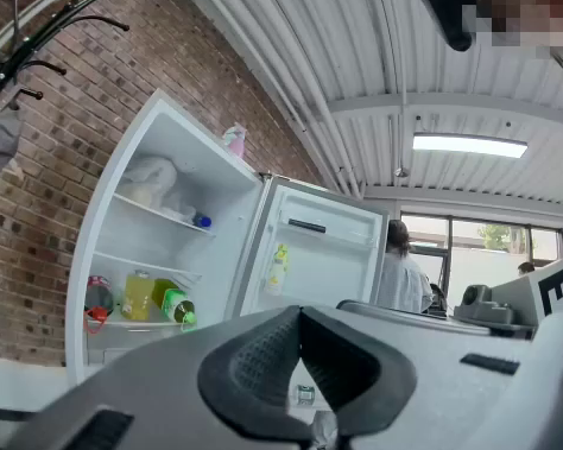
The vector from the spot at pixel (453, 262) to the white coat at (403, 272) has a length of 111.2 inches.
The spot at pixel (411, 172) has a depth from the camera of 91.8 inches.
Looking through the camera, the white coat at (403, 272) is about 31.9 inches away.
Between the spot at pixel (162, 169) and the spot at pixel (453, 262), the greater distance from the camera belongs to the spot at pixel (453, 262).
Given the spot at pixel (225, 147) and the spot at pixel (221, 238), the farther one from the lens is the spot at pixel (221, 238).
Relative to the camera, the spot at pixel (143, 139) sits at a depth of 18.9 inches.
